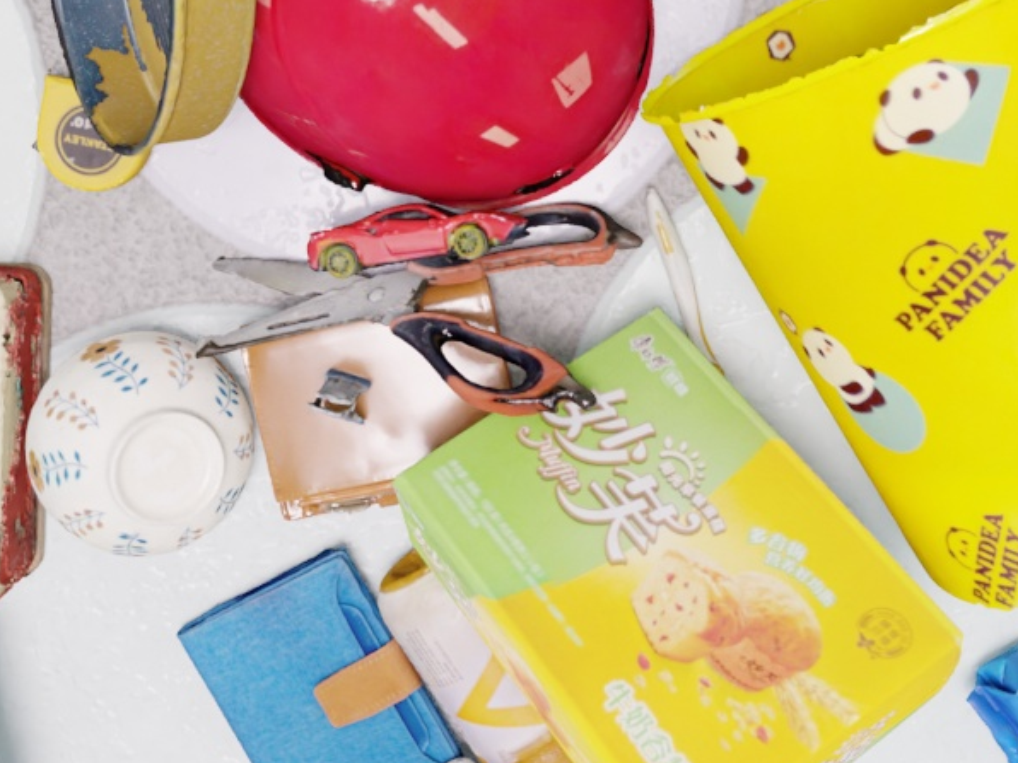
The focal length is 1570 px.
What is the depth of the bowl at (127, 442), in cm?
76.8
